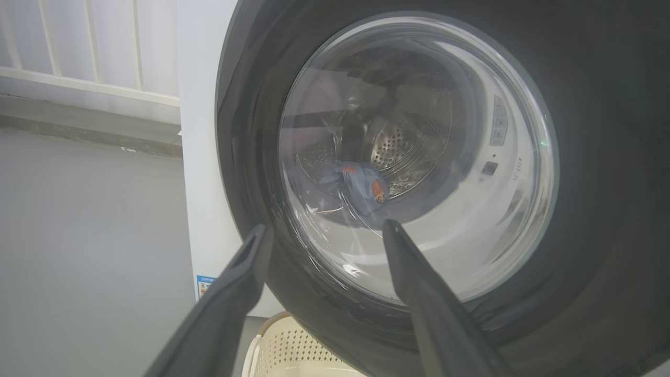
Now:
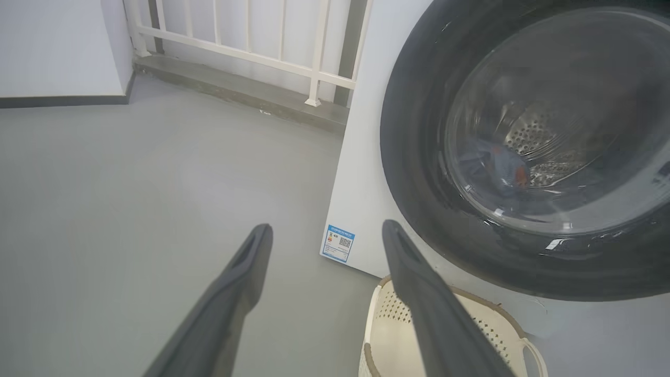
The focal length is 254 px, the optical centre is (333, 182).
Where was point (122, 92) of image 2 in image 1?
out of view
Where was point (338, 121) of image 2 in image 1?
hidden
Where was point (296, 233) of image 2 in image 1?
[168, 292]
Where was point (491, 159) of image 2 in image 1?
[345, 180]
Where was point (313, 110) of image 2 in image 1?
hidden
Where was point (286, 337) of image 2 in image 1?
out of view
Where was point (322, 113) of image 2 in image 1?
hidden
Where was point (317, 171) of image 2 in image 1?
hidden
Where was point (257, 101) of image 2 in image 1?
[117, 139]
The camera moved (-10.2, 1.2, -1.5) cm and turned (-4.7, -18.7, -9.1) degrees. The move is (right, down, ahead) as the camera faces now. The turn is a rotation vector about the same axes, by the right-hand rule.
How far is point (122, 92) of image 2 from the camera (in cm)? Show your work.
In image 1: out of view, so can't triangulate
Depth by eye: about 114.1 cm
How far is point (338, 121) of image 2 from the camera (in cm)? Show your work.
In image 1: hidden, so can't triangulate
Depth by eye: about 114.0 cm
